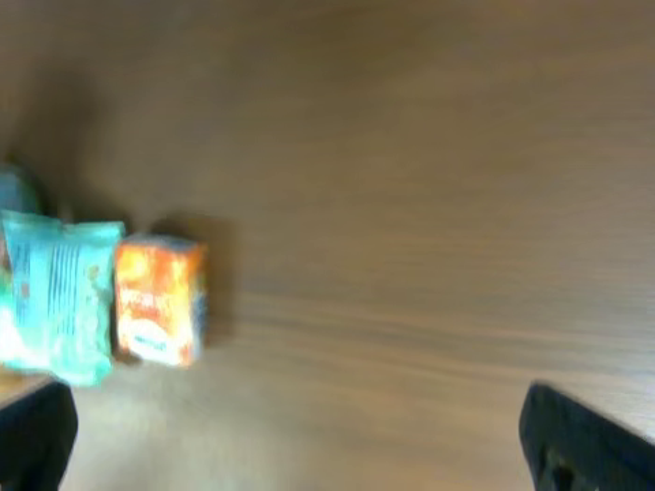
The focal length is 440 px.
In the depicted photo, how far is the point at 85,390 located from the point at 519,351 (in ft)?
1.108

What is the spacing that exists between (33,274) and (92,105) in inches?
4.73

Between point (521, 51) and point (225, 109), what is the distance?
0.149 metres

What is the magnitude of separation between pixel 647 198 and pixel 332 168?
134 millimetres

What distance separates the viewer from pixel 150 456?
345mm

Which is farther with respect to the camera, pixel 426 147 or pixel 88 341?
pixel 88 341

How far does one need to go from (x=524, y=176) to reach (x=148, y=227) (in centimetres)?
22.5

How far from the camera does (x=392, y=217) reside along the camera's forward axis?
224 millimetres

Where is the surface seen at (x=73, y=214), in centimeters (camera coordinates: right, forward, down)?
(-18.9, 31.4, -2.3)

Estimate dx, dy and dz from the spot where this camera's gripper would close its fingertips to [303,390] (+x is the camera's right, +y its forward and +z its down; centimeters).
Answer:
(-0.7, 17.6, 5.4)

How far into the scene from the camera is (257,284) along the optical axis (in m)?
0.265

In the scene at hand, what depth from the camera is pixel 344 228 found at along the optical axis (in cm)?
23.5

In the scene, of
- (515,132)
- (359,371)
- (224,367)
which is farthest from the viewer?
(224,367)

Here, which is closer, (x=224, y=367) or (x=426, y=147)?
(x=426, y=147)

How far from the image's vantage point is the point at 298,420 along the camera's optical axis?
27.8 centimetres

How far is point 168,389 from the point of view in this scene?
319mm

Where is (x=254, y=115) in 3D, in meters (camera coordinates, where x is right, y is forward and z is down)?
(-0.040, 0.239, -0.071)

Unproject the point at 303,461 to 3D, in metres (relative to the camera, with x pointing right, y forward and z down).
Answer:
(-0.016, 0.284, 0.139)

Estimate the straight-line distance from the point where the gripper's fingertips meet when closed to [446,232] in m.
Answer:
0.143

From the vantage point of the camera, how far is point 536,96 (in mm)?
189

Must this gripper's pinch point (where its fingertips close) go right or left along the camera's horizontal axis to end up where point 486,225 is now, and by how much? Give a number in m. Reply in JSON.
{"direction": "right", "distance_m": 0.080}

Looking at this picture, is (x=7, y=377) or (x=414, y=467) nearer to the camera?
(x=414, y=467)

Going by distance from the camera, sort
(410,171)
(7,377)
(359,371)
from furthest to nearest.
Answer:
(7,377)
(359,371)
(410,171)

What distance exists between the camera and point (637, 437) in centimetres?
7.2

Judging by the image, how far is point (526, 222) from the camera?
202 millimetres

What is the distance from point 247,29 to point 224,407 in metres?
0.238

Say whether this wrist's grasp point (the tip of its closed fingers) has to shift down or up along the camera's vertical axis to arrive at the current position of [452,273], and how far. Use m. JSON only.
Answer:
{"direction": "up", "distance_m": 0.021}
